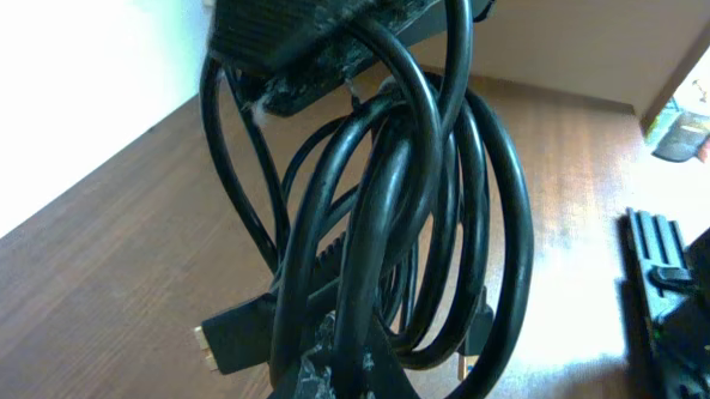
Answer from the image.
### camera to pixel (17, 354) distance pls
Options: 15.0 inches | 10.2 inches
15.0 inches

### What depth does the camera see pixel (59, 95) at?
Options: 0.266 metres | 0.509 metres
0.509 metres

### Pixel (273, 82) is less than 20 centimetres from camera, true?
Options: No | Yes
Yes

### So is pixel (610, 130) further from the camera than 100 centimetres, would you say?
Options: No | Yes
No

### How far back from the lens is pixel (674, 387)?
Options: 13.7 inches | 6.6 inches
13.7 inches

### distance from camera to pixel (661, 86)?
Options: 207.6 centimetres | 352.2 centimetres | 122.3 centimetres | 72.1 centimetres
72.1 centimetres

